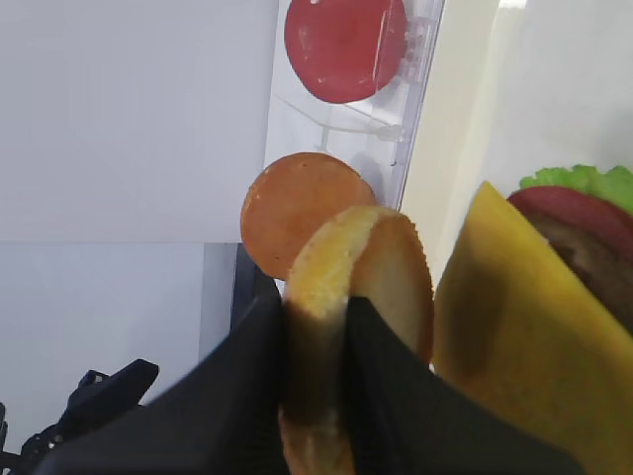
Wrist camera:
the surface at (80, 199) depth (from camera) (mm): 705
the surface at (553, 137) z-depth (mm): 197
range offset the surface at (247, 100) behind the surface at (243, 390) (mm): 662
